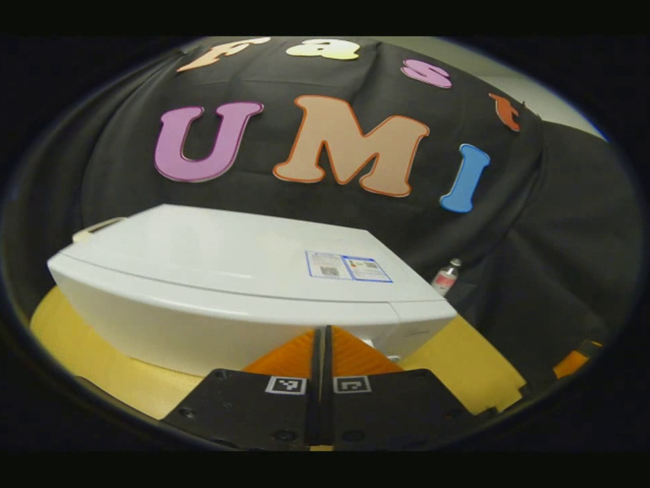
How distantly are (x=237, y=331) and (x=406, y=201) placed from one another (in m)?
0.566

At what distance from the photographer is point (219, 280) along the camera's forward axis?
150 millimetres

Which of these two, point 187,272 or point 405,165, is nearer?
point 187,272

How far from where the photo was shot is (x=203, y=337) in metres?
0.132

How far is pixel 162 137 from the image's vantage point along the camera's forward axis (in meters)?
0.378

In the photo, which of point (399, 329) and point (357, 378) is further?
point (399, 329)

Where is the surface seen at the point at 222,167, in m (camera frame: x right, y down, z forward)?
(-0.244, -0.208, 0.448)

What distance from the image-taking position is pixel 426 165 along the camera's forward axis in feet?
1.748

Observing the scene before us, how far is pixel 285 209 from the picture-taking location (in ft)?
1.706

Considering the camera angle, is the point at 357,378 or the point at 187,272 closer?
the point at 357,378

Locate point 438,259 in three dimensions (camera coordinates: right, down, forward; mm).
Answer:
(380, 57, 654)

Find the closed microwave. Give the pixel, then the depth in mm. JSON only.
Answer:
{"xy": [240, 285], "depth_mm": 153}

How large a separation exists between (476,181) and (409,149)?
0.888ft

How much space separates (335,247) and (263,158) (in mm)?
335

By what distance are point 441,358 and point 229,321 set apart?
1.578 feet

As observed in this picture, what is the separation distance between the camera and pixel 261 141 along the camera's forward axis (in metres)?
0.440

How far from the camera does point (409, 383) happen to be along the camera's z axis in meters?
0.068

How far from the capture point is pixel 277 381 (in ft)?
0.237
